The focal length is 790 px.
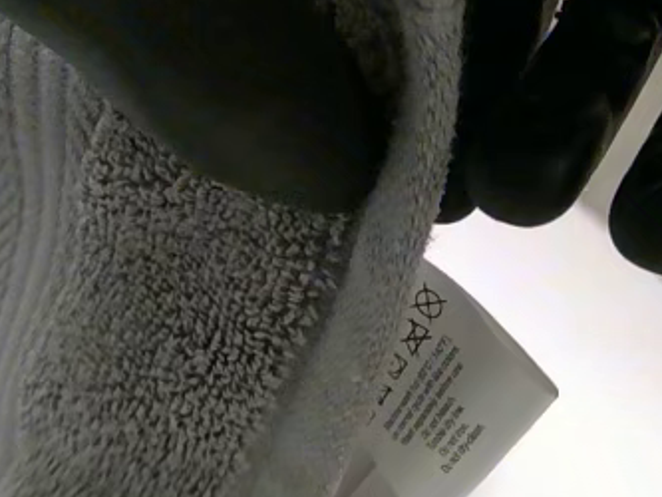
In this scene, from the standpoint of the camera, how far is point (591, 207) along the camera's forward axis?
0.71 metres

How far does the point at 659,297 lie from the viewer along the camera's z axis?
26.20 inches

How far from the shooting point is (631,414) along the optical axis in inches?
20.82

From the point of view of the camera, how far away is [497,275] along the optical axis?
1.887 feet

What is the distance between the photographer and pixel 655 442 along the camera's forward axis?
51.8 centimetres
